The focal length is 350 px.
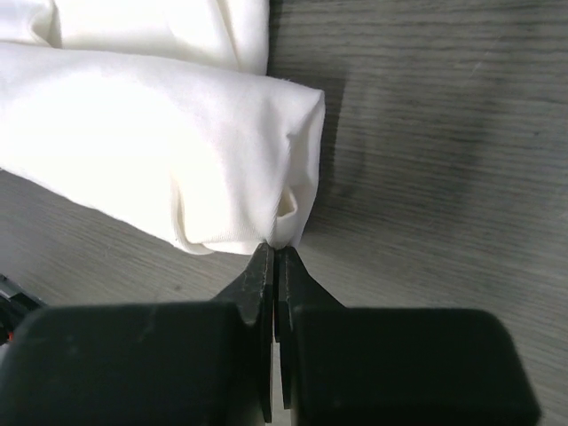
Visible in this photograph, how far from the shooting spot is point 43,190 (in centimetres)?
27.5

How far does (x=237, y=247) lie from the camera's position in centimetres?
14.4

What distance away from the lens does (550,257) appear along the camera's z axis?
0.110m

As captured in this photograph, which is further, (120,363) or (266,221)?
(266,221)

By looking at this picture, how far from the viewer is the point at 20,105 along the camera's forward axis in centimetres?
17.2

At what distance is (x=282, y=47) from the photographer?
0.421ft

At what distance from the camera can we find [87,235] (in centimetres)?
26.6

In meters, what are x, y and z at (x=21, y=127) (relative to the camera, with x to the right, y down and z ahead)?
(-0.137, -0.044, 0.178)

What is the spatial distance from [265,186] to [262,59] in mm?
48

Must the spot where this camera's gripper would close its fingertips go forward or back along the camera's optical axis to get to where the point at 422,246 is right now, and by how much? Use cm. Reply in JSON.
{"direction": "back", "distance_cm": 1.9}

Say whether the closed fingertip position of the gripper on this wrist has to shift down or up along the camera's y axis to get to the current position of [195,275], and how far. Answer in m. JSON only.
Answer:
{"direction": "down", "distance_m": 0.021}

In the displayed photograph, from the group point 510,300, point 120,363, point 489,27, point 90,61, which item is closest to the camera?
point 120,363

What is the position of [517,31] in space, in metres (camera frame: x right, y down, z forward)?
(0.063, -0.049, 0.093)

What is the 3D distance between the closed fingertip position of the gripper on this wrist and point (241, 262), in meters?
0.044

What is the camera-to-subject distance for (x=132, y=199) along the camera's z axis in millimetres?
158

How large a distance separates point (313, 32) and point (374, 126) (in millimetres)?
39

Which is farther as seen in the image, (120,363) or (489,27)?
(489,27)

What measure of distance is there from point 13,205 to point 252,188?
304 millimetres

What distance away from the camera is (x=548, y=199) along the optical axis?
0.104 m

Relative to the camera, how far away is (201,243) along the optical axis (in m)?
0.154

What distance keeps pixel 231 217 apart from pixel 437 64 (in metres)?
0.088

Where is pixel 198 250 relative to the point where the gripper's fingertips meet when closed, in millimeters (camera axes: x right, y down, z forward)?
(-36, -1, 7)

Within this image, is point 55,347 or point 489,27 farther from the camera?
point 489,27

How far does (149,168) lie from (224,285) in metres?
0.086

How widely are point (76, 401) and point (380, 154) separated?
0.115m

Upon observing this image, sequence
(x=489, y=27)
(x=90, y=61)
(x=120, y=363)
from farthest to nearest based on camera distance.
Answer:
1. (x=90, y=61)
2. (x=489, y=27)
3. (x=120, y=363)

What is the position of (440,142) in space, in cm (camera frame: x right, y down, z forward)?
(5.1, -2.3, 11.4)
